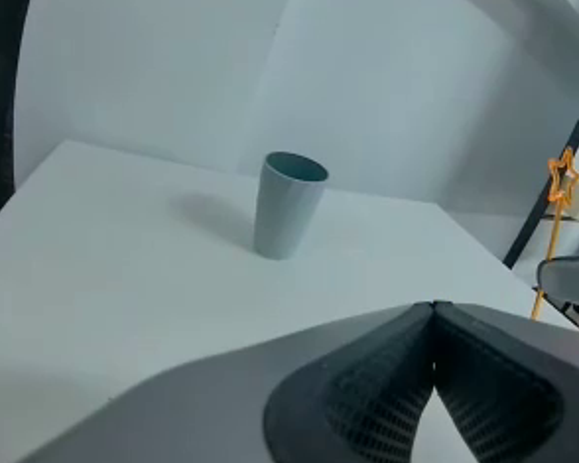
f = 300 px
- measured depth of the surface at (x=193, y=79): 18.1 inches
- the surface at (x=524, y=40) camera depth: 23.9 inches
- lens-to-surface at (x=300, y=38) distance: 23.1 inches
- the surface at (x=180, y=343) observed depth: 10.8 inches
